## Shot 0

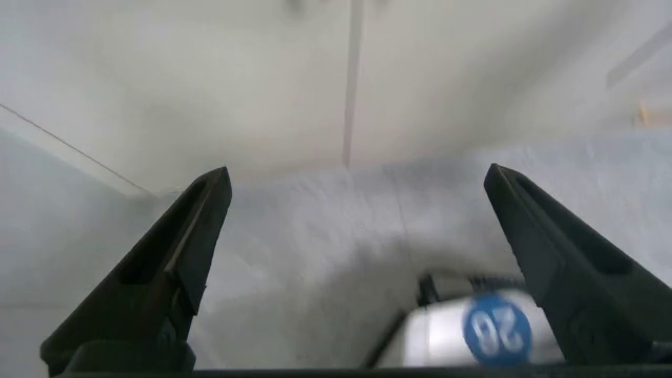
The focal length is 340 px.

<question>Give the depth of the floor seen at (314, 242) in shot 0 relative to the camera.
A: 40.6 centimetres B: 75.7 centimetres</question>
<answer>B</answer>
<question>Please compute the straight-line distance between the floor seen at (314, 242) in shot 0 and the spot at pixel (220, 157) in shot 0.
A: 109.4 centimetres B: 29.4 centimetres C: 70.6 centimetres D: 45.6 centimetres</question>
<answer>B</answer>
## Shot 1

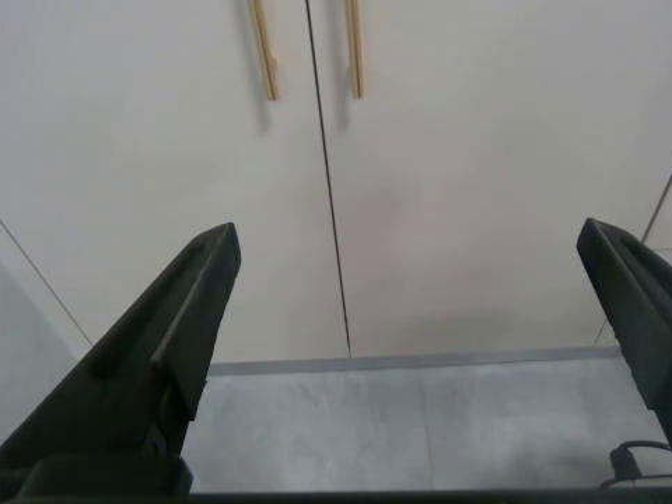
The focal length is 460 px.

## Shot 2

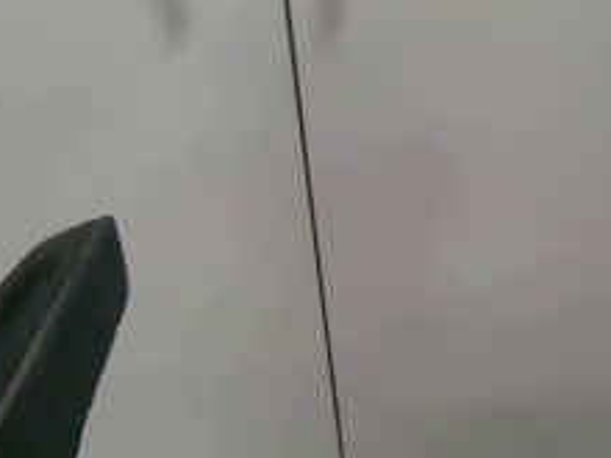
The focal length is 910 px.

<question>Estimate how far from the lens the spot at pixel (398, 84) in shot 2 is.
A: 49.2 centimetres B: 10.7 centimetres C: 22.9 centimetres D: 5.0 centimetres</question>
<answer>A</answer>
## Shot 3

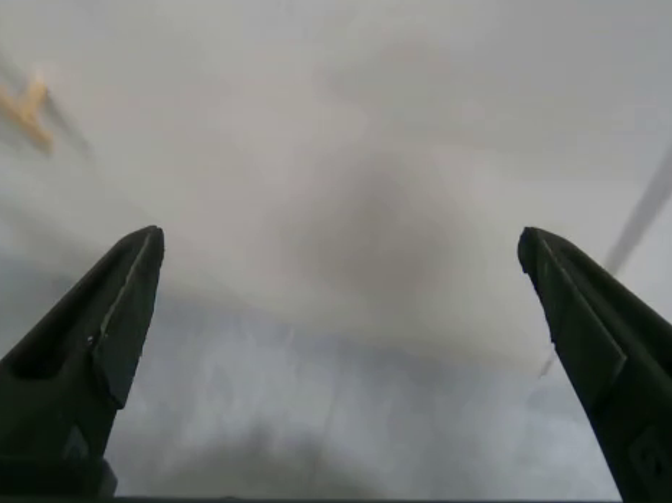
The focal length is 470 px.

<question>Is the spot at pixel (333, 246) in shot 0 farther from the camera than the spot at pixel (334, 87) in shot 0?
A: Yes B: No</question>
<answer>A</answer>
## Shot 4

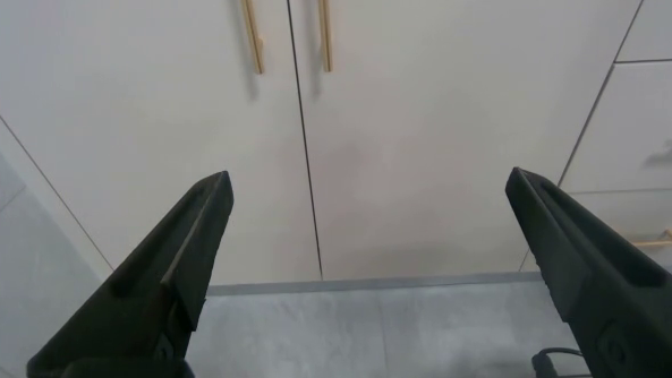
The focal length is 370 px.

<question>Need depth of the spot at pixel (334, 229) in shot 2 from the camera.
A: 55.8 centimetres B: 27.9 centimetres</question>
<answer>A</answer>
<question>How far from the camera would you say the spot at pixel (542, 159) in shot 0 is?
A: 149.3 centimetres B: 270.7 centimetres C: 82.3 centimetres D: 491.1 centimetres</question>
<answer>C</answer>
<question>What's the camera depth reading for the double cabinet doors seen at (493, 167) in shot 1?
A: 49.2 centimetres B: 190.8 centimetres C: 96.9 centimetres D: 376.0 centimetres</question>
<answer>A</answer>
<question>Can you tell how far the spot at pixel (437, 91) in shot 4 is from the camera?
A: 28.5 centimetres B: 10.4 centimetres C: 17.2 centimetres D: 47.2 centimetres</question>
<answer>D</answer>
